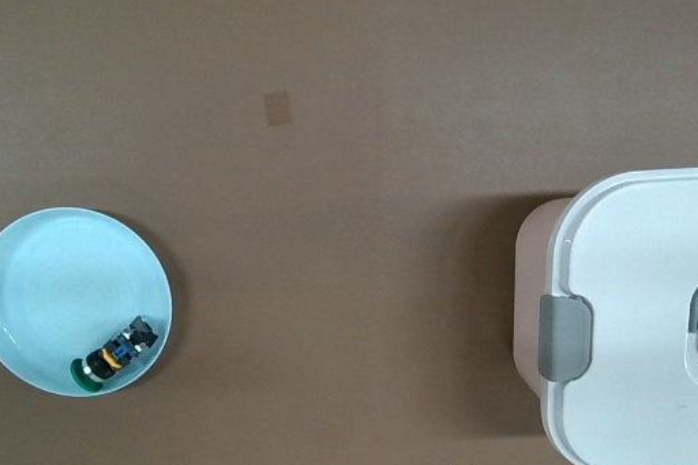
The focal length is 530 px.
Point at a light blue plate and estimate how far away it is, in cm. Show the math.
Pixel: (66, 277)
Endpoints: (72, 207), (72, 396)
Size in pixels = 396 - 207 = 189 px
Actual size ≈ 18.3 cm
Depth = focal length * actual size / size in pixels = 530 * 18.3 / 189 = 51.3 cm
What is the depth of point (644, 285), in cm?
38.1
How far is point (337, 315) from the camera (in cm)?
53.3
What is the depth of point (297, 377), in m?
0.54
